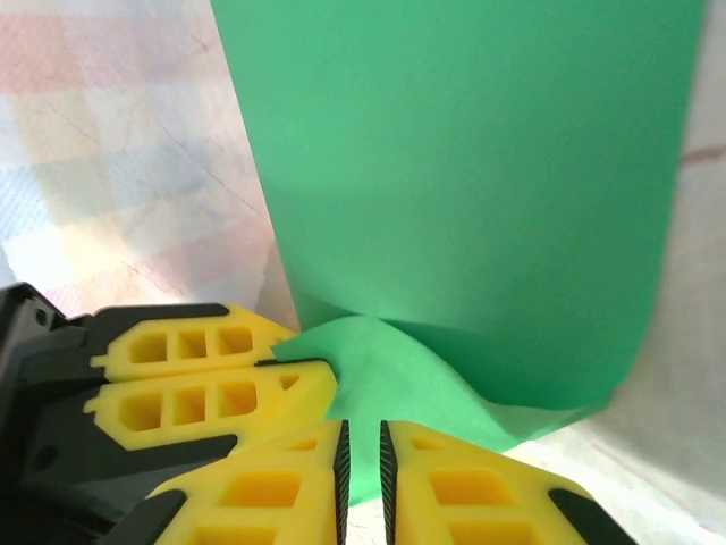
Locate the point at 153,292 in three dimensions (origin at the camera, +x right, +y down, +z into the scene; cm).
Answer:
(-10.8, 1.0, 23.6)

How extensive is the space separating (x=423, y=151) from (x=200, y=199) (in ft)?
0.333

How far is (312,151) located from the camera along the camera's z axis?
0.116 m

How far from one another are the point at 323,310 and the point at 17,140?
30.6cm

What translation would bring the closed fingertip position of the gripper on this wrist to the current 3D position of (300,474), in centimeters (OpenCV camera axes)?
(-1.0, -0.4, -2.5)

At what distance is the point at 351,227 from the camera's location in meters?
0.117

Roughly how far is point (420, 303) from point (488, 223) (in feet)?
0.095

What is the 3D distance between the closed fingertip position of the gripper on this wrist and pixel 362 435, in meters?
0.053

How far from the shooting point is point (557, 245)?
0.082 meters

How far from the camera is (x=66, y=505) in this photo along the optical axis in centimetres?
10.9

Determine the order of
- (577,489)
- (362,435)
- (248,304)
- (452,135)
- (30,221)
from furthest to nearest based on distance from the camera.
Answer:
1. (30,221)
2. (248,304)
3. (362,435)
4. (452,135)
5. (577,489)

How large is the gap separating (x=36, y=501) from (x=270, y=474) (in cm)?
7.7

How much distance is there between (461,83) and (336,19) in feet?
0.111

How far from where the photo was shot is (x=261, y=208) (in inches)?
5.54

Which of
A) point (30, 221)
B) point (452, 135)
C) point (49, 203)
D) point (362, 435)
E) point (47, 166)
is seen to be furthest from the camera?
point (30, 221)

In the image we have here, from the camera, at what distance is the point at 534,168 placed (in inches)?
3.12

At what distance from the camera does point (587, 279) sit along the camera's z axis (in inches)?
3.16

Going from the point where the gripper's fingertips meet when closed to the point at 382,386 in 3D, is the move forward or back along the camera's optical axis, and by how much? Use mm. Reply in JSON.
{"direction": "forward", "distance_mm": 36}

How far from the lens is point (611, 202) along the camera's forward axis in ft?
0.239

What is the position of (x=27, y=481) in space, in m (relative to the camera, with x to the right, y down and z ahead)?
(-0.075, 0.047, 0.100)

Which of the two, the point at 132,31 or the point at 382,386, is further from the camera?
the point at 132,31

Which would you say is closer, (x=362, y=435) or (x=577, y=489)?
(x=577, y=489)

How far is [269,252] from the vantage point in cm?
14.7

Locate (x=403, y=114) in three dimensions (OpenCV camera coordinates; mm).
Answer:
(10, -34, 93)

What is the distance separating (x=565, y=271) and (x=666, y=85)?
3.3cm

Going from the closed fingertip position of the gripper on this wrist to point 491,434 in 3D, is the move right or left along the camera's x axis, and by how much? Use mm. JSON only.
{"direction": "right", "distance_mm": 30}

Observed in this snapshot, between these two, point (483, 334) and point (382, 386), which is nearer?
point (483, 334)
